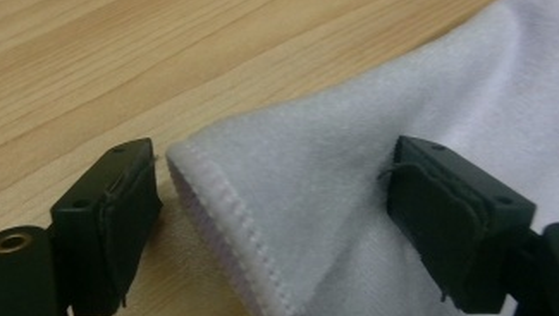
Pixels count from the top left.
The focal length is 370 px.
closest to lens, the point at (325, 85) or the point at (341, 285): The point at (341, 285)
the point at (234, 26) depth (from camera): 13.5 cm
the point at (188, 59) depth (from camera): 12.7 cm
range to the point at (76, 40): 12.5 cm
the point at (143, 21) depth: 13.2 cm
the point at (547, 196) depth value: 10.7 cm
